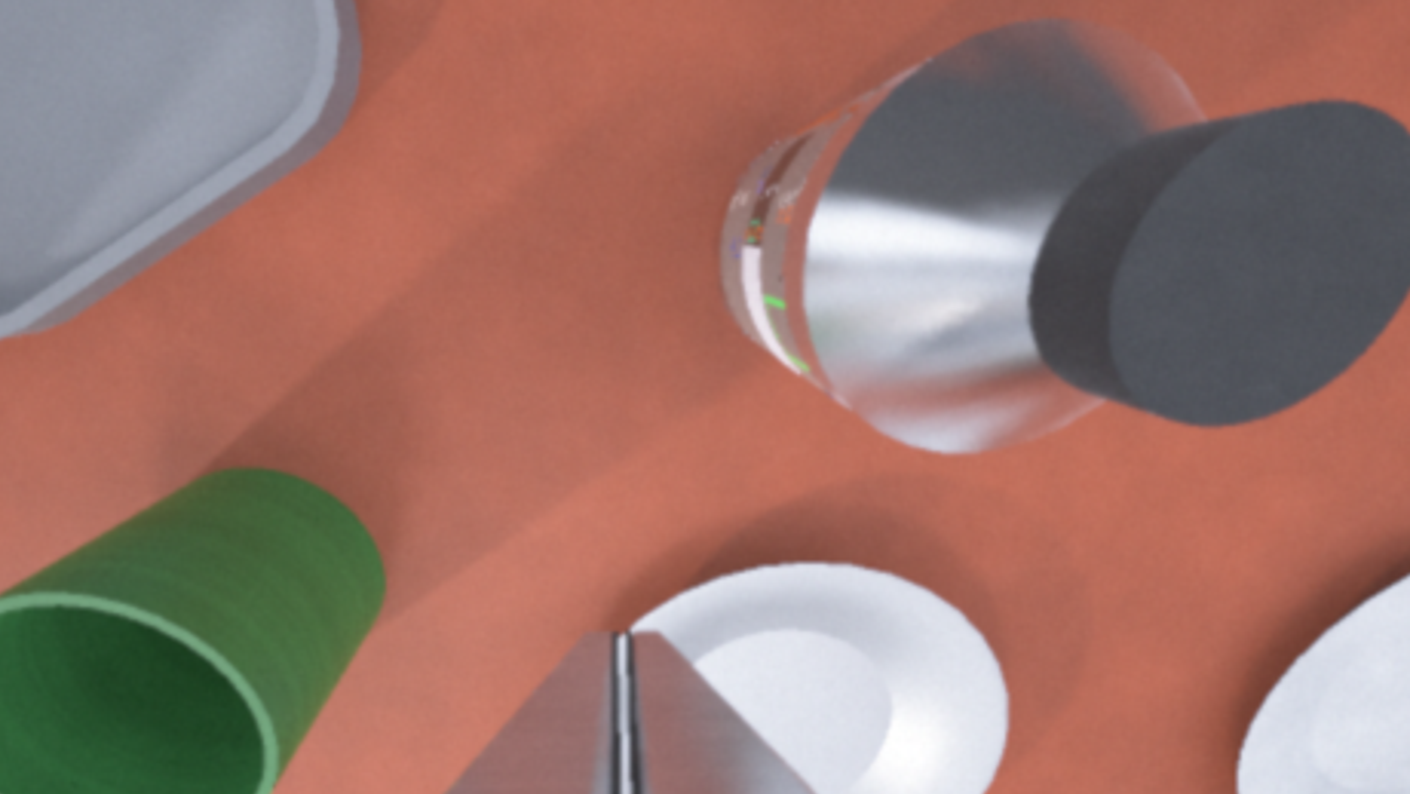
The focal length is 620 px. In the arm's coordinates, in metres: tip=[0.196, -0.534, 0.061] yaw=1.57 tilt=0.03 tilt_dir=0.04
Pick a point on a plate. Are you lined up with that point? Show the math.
Plate: at (850, 694)
Going straight down, the gripper lands at: (616, 450)
Offset right in the picture: about 0.091 m
Offset up in the picture: about -0.105 m
Picture right, in the arm's axes = (cos(yaw), sin(yaw)) = (cos(1.57), sin(1.57)) = (0.001, 1.000)
Picture up, in the arm's axes = (-sin(yaw), cos(yaw)) = (-1.000, 0.001)
Move = offset right * picture right + offset up * picture up = 0.091 * (0.001, 1.000) + (-0.105) * (-1.000, 0.001) = (0.105, 0.091) m
New position = tip + move = (0.196, -0.534) + (0.105, 0.091) = (0.301, -0.443) m
Length of the move = sqrt(0.105^2 + 0.091^2) = 0.139 m
Lined up (within 0.02 m)? 0.139 >= 0.02, so no
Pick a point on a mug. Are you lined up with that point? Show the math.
Mug: at (139, 697)
Going straight down, the gripper lands at: (616, 450)
Offset right in the picture: about -0.158 m
Offset up in the picture: about -0.066 m
Picture right, in the arm's axes = (cos(yaw), sin(yaw)) = (cos(1.57), sin(1.57)) = (0.001, 1.000)
Picture up, in the arm's axes = (-sin(yaw), cos(yaw)) = (-1.000, 0.001)
Move = offset right * picture right + offset up * picture up = -0.158 * (0.001, 1.000) + (-0.066) * (-1.000, 0.001) = (0.066, -0.158) m
New position = tip + move = (0.196, -0.534) + (0.066, -0.158) = (0.262, -0.692) m
Length of the move = sqrt(0.066^2 + (-0.158)^2) = 0.171 m
Lined up (within 0.02 m)? 0.171 >= 0.02, so no
